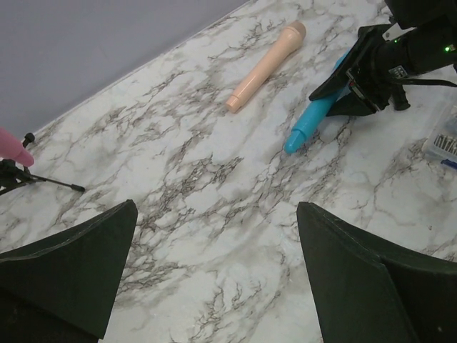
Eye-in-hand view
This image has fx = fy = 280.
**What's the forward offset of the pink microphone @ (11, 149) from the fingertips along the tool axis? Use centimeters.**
19.0

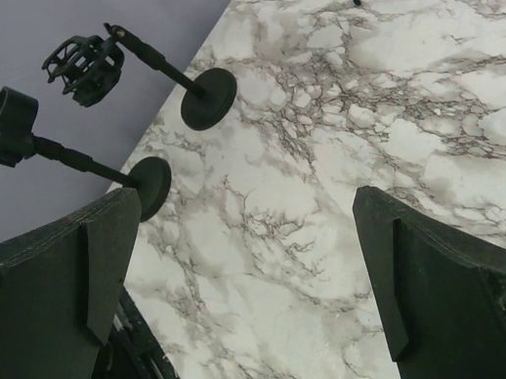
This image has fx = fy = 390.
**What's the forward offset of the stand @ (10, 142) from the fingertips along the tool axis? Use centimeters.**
21.4

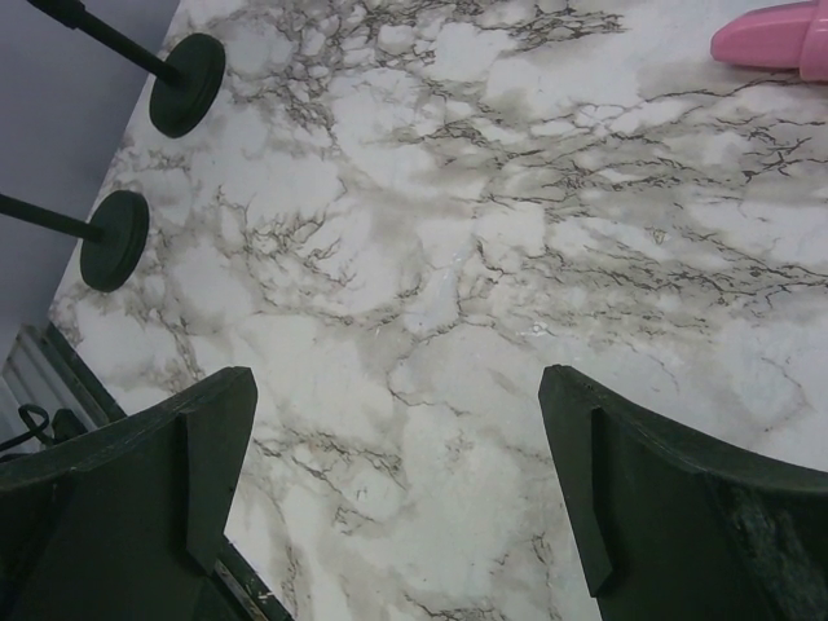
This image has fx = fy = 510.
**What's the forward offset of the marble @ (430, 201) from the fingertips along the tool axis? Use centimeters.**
17.1

